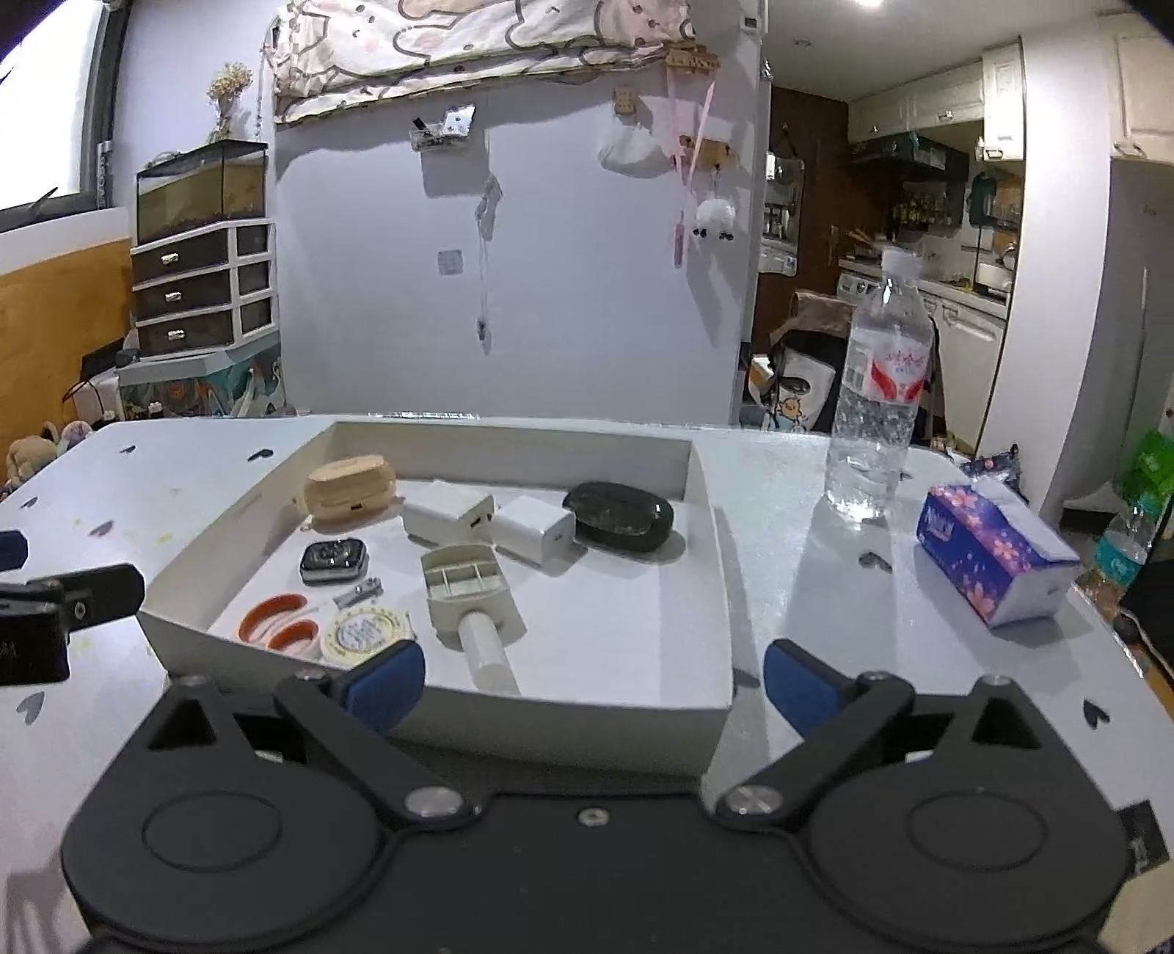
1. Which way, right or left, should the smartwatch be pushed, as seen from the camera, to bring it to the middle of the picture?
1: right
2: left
1
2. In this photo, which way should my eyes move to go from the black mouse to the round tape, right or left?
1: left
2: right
1
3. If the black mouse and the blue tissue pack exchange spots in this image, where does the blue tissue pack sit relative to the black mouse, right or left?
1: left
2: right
1
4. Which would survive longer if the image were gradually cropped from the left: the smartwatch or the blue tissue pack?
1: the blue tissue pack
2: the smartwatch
1
